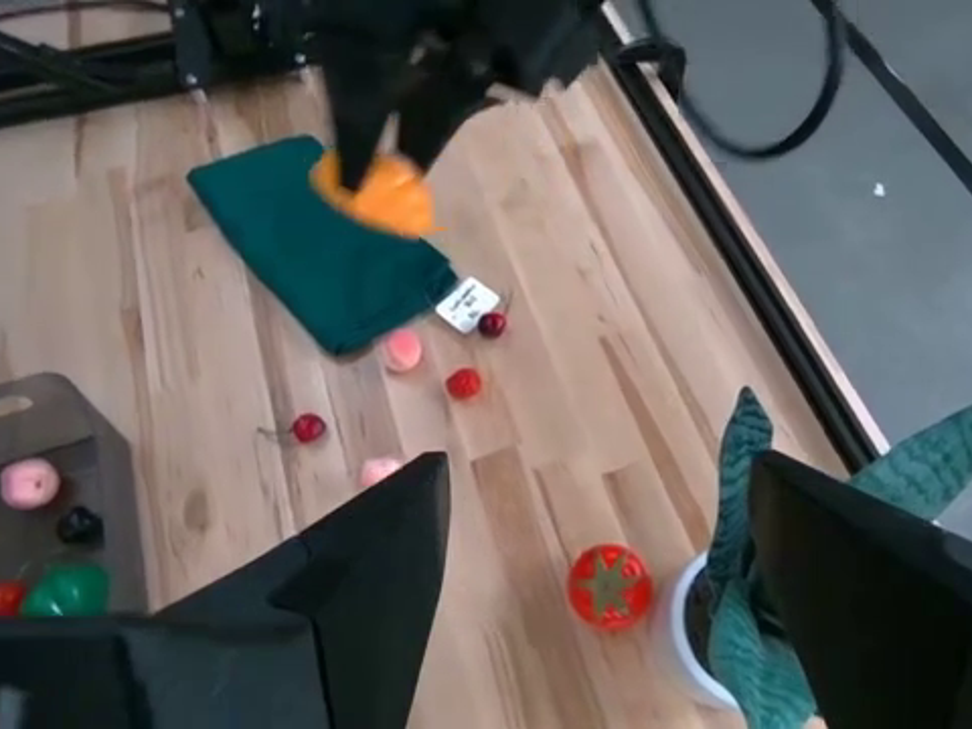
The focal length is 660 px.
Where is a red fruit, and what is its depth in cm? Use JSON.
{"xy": [462, 383], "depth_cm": 51.5}
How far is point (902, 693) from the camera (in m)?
0.067
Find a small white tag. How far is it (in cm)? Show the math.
Location: (472, 300)
Opposite edges: (448, 323), (486, 288)
Size in pixels = sqrt((486 - 448)**2 + (323 - 288)**2) = 52 px
True size ~ 4.5 cm
Depth = focal length * true size / size in pixels = 660 * 4.5 / 52 = 57.1 cm
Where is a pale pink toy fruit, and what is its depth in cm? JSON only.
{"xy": [31, 476], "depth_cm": 44.7}
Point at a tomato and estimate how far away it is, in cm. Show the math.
Location: (610, 586)
Opposite edges: (568, 587), (653, 587)
Size in pixels = 653 - 568 = 85 px
True size ~ 5.5 cm
Depth = focal length * true size / size in pixels = 660 * 5.5 / 85 = 42.7 cm
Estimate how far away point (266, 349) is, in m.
0.537
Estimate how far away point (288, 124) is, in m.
0.657
